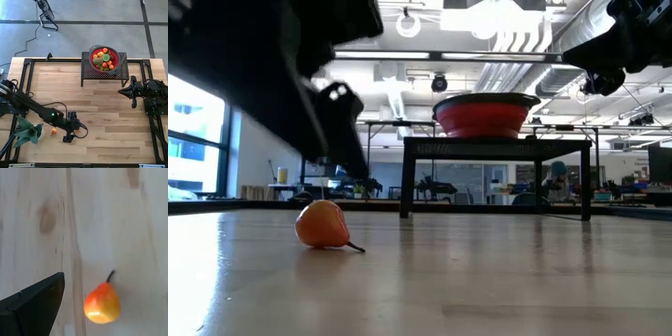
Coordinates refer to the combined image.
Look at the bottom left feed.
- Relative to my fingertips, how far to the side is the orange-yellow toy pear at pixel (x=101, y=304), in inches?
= 0.5 left
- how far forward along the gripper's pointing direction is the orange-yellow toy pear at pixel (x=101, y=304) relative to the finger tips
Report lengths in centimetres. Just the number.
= 1.0
